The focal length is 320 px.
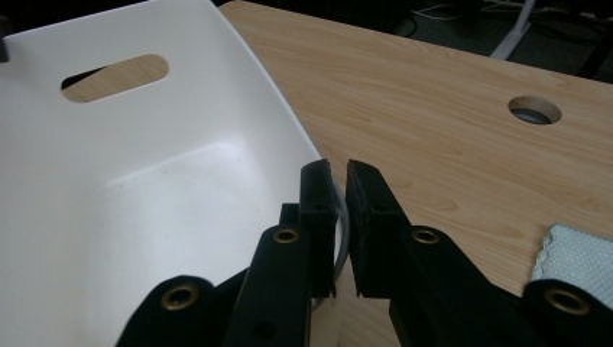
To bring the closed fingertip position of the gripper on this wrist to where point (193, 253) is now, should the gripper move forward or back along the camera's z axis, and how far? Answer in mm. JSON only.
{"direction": "forward", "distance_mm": 131}

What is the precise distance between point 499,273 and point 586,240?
0.208 ft

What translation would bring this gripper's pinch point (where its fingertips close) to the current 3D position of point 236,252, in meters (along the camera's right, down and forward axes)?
(-0.061, 0.053, 0.125)

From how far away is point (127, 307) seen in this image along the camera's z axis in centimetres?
21.8

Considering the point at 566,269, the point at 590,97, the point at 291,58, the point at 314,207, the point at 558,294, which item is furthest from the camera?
the point at 291,58

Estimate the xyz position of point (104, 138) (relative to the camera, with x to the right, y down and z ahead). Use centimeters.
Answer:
(-17.5, -3.0, 27.2)

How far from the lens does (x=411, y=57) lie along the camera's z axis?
42.4 centimetres

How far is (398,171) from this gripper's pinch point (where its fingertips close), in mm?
200

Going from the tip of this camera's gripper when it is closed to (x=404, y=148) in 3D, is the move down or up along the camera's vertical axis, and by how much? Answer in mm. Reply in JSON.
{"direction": "up", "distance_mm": 31}

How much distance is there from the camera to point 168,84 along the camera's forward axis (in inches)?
10.68

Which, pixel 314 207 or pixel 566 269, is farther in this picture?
pixel 566 269

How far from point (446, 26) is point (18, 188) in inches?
75.51

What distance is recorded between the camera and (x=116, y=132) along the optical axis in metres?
0.275

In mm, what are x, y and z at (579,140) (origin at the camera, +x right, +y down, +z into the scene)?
(263, -31, 301)

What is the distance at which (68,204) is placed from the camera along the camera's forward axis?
24.9cm

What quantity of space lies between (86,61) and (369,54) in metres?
0.336

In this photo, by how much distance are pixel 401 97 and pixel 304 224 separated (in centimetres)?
32.9

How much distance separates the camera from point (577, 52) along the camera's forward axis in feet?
4.643

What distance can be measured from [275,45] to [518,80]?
33.0cm

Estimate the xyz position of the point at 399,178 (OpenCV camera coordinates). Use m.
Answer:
(0.087, 0.005, 0.291)

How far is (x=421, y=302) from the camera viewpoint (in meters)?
0.060

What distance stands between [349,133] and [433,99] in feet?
0.370

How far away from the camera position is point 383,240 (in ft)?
0.250

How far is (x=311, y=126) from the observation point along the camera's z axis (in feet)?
1.144

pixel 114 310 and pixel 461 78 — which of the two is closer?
pixel 114 310

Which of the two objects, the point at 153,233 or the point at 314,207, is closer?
the point at 314,207

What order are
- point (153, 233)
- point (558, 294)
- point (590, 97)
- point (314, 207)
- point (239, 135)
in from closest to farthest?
point (558, 294), point (314, 207), point (153, 233), point (239, 135), point (590, 97)
